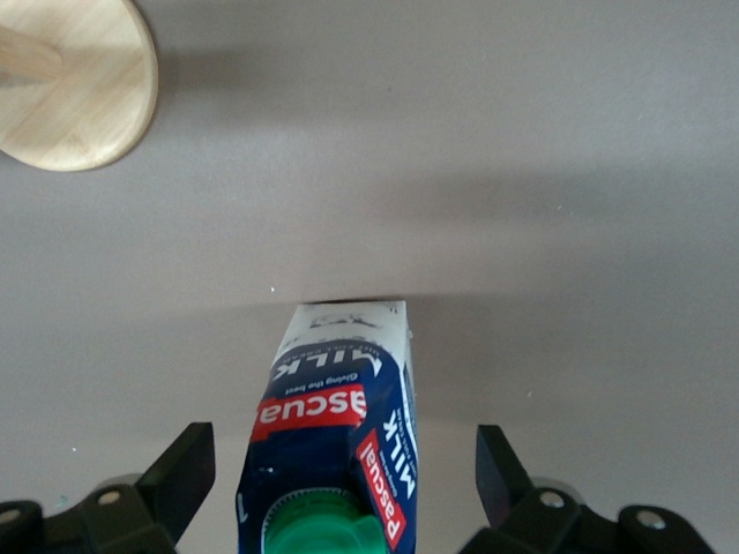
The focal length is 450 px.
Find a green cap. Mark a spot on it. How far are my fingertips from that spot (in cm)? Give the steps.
Where the fingertips would meet: pixel (345, 451), depth ≈ 16.4 cm
Green cap: pixel (319, 522), depth ≈ 12.3 cm
Ahead = object depth - fingertip depth = 12.3 - 16.4 = -4.1 cm
Right of the fingertips ≈ -0.5 cm
Down from the fingertips ≈ 0.5 cm
Distance = √(ahead² + right² + down²) = √((-4.1)² + (-0.5)² + 0.5²) = 4.2 cm
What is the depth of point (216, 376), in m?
0.327
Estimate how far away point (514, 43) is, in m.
0.270
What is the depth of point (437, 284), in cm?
30.8
